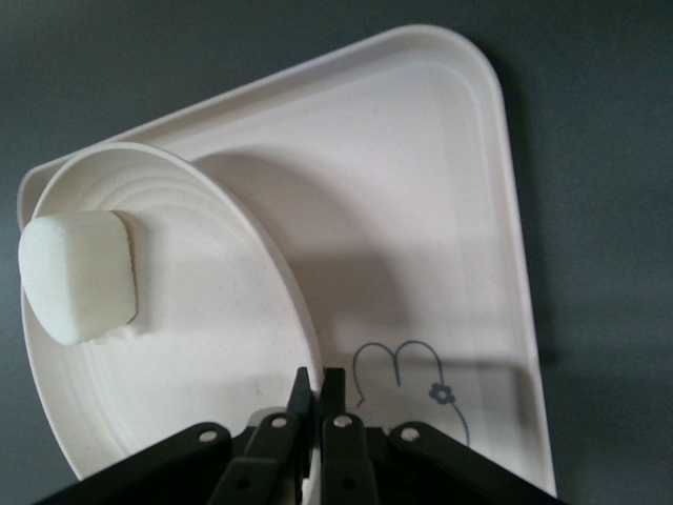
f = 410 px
Where in the image do you see the tray, and how far from the camera (in centimeters)? If something is missing from the image, reply 'NOT_FOUND'.
column 442, row 210, 16 centimetres
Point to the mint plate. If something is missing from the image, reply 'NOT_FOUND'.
NOT_FOUND
Need depth of the bun at column 80, row 276 from the camera. Roughly is fine. Reply in plain English. If something is missing from the image, reply 'NOT_FOUND'.
The z-distance from the camera to the bun at column 80, row 276 is 18 centimetres.
Can you tell if the point at column 563, row 344 is closer to the camera than the plate at column 199, row 410? If something is missing from the image, reply 'NOT_FOUND'.
yes
